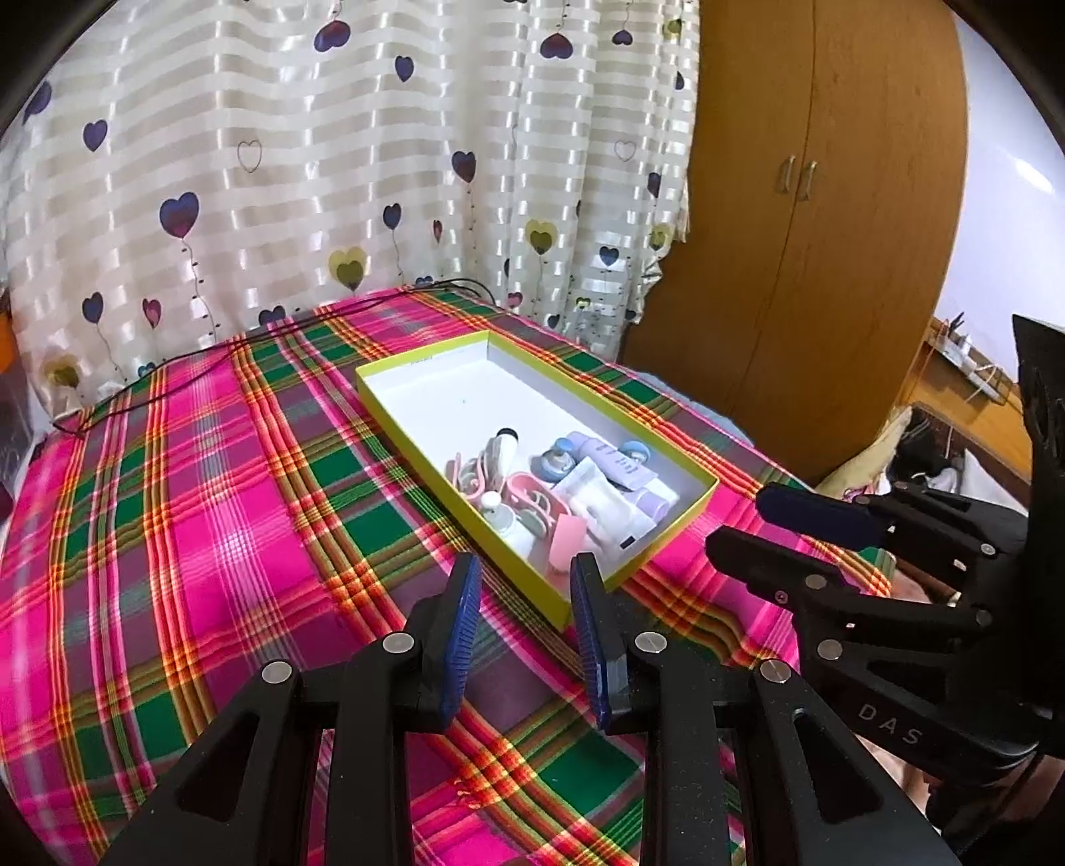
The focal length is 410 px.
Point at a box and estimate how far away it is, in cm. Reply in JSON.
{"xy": [441, 398], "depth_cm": 36.9}
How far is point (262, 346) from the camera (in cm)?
45.2
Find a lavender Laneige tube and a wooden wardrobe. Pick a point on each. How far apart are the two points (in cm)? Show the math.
Lavender Laneige tube: at (626, 473), depth: about 27.8 cm
Wooden wardrobe: at (789, 314), depth: about 81.7 cm
Difference in the image plane: about 67.6 cm
Depth difference = 81.7 - 27.8 = 53.9 cm
Total distance = sqrt(difference in the image plane^2 + depth difference^2) = sqrt(67.6^2 + 53.9^2) = 86.5 cm
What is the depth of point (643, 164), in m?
0.718
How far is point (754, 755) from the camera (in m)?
0.052
